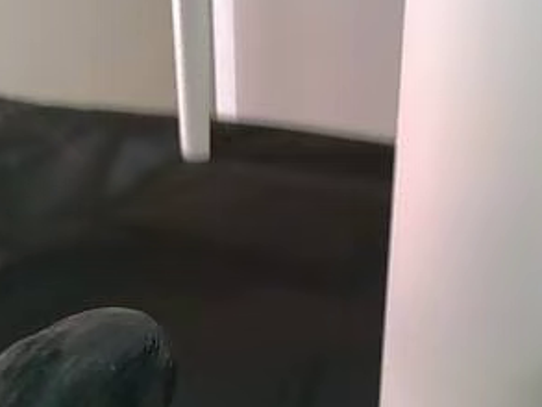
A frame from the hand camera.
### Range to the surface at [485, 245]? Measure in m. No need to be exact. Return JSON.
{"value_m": 0.08}

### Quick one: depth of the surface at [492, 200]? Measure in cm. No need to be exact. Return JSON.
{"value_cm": 8}

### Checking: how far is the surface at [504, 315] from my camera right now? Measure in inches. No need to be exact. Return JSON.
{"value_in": 3}

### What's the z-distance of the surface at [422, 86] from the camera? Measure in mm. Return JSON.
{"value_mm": 82}

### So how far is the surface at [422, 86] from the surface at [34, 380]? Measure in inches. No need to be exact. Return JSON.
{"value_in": 2}

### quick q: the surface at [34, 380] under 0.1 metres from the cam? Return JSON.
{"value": true}

